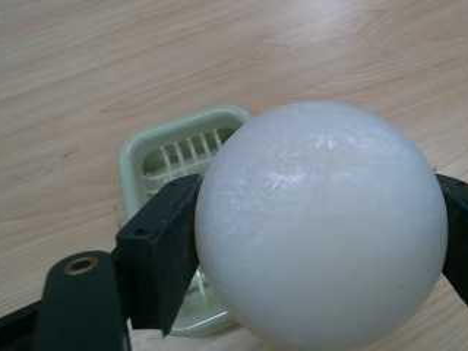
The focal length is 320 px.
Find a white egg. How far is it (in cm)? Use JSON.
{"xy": [321, 223], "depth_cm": 6.8}
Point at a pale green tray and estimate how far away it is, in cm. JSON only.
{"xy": [167, 152], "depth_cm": 20.1}
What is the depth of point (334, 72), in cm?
25.4
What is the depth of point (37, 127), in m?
0.23
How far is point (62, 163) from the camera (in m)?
0.22
